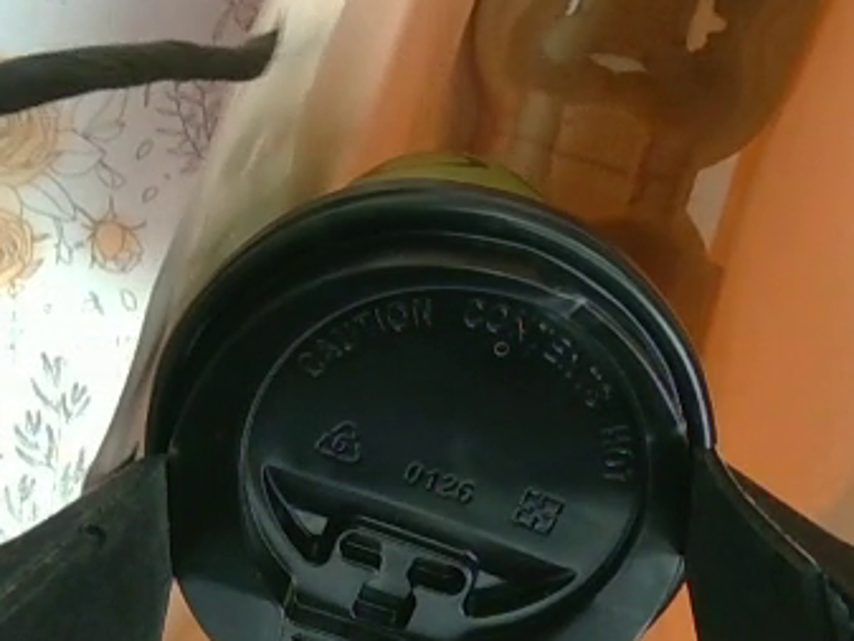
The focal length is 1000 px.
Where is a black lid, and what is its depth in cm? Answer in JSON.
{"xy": [429, 409], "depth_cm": 13.9}
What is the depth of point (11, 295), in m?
0.339
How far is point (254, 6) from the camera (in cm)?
33.5
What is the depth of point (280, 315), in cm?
13.5
